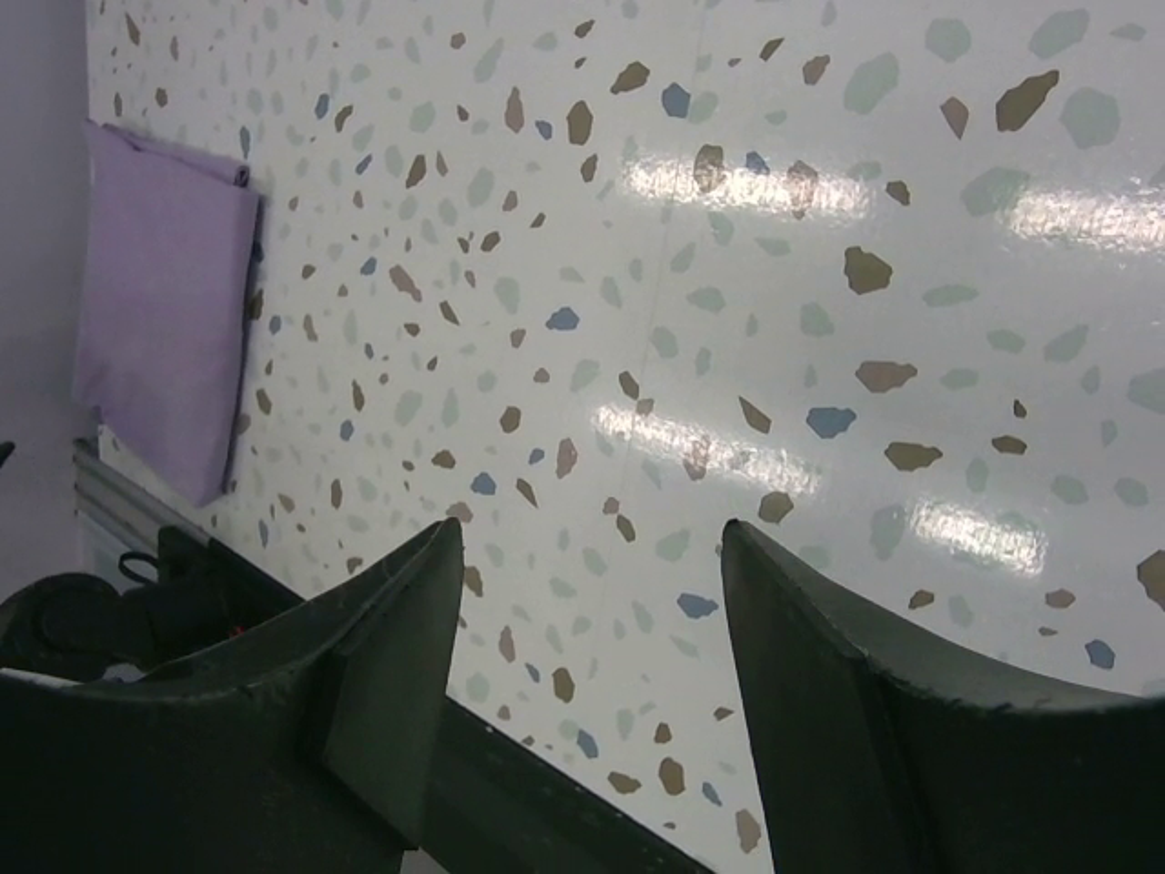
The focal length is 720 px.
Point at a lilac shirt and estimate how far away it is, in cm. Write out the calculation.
Pixel: (168, 328)
Edge pixels: (159, 474), (176, 145)
Size in the image = sqrt((176 - 159)**2 + (474 - 145)**2) = 329 px
True size ~ 25.1 cm
Distance = focal length * true size / size in the image = 720 * 25.1 / 329 = 54.9 cm
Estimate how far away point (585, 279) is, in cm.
33.2
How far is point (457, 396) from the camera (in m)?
0.390
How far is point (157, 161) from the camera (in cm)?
50.7
